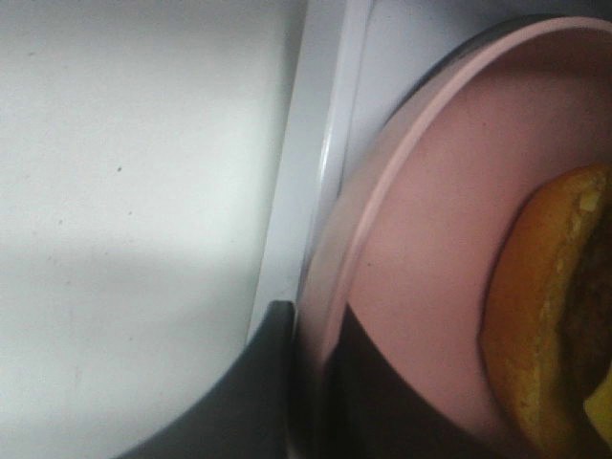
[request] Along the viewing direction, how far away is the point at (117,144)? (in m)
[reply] 0.157
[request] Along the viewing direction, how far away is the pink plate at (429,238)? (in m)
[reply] 0.151
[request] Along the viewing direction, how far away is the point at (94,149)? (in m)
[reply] 0.154
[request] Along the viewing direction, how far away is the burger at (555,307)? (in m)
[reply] 0.148
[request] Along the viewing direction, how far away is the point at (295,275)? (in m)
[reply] 0.137
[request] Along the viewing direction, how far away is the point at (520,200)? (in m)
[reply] 0.165
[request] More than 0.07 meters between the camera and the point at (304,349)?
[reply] Yep.
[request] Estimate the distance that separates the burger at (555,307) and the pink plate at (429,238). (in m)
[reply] 0.043
